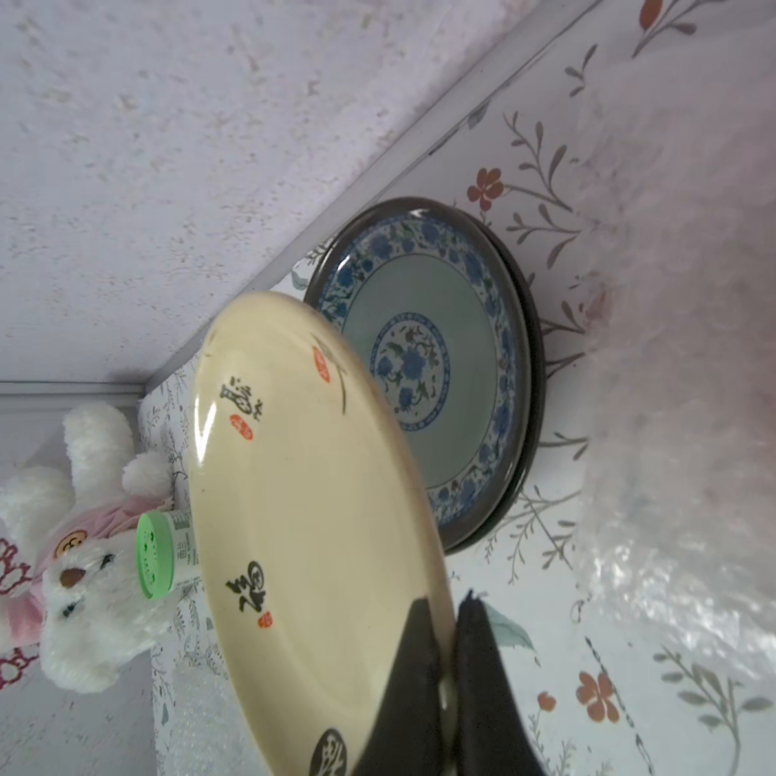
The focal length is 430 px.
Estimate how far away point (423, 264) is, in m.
0.199
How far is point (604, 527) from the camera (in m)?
0.157
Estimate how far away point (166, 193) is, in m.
0.285
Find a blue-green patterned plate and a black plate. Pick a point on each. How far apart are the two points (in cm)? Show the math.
Blue-green patterned plate: pixel (430, 356), depth ≈ 20.1 cm
Black plate: pixel (531, 375), depth ≈ 15.6 cm
Difference across the image ≈ 3.9 cm
Depth difference = 20.1 - 15.6 = 4.5 cm
Total distance = √(difference across the image² + depth difference²) = √(3.9² + 4.5²) = 6.0 cm
